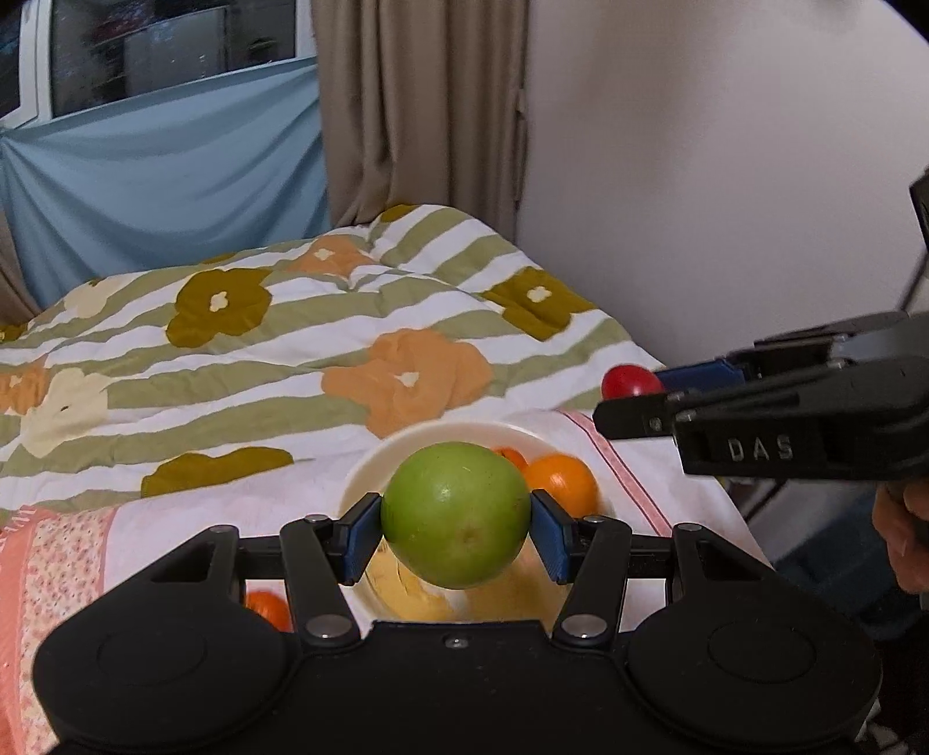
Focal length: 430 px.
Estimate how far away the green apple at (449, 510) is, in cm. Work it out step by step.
Real size ≈ 4.7 cm
Edges: (391, 479), (520, 549)
Size in the image = √((520 - 391)² + (549 - 479)²) = 147 px
Depth = focal length · real size / size in the image = 430 · 4.7 / 147 = 13.7 cm
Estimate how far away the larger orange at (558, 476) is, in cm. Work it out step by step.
Real size ≈ 5.4 cm
Edges: (533, 461), (598, 502)
Size in the image = √((598 - 533)² + (502 - 461)²) = 77 px
Depth = focal length · real size / size in the image = 430 · 5.4 / 77 = 30.2 cm
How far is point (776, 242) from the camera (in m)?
0.602
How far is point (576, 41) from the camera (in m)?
0.819
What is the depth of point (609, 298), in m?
1.102
